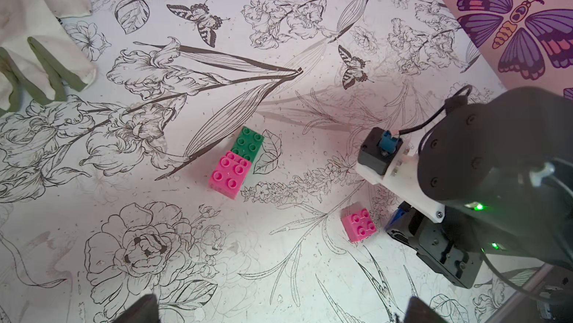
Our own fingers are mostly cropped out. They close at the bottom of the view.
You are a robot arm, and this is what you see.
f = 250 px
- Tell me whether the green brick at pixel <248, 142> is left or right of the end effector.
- Left
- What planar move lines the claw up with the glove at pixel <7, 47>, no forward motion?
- 31.8 cm to the left and 7.7 cm up
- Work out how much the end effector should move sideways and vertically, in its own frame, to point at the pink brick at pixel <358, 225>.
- 9.8 cm to the right and 11.5 cm down
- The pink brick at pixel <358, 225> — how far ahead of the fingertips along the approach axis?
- 19.1 cm
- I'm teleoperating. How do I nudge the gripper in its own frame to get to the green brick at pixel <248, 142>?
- 4.3 cm to the left, 2.6 cm down and 23.4 cm forward
